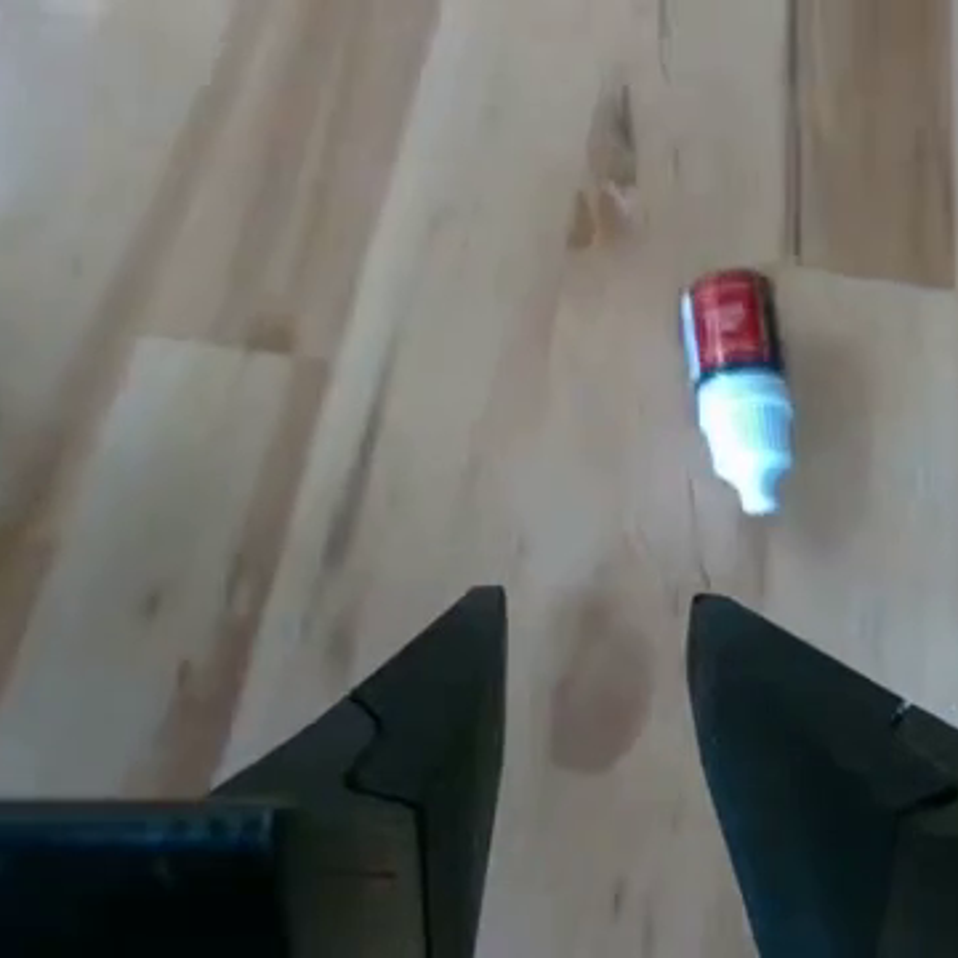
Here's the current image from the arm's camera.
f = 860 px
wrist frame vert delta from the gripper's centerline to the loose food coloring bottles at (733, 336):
2.5 centimetres up
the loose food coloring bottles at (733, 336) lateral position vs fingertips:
2.9 centimetres right
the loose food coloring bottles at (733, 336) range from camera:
17.3 centimetres
